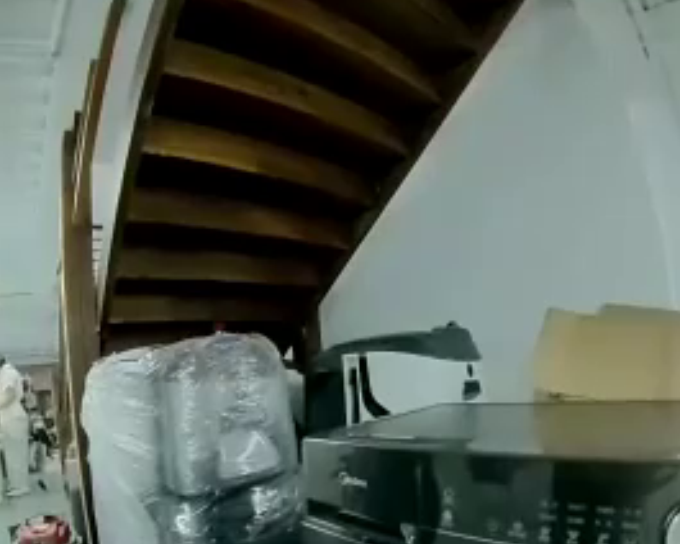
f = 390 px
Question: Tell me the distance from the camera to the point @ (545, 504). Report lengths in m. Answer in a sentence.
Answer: The depth at the point @ (545, 504) is 0.32 meters.

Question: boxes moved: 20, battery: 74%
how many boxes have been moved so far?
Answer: 20 boxes

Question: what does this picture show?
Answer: it shows the space under a wooden staircase, with a dark midea appliance, something bulky wrapped in clear plastic and some cardboard against a pale wall.

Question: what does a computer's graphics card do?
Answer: it handles drawing the images and video that show up on the screen.

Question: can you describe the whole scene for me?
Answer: a wooden staircase runs overhead, seen from below, next to a plain pale wall. under it there's a black appliance with a control panel, a bulky plastic-wrapped item and a piece of cardboard. off to the left, a person in light clothes is partly visible in a bright open area.

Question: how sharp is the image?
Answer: pretty soft and a bit blurry

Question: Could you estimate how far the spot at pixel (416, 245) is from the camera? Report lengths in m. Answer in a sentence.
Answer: From the lens, the spot at pixel (416, 245) is about 1.88 meters away.

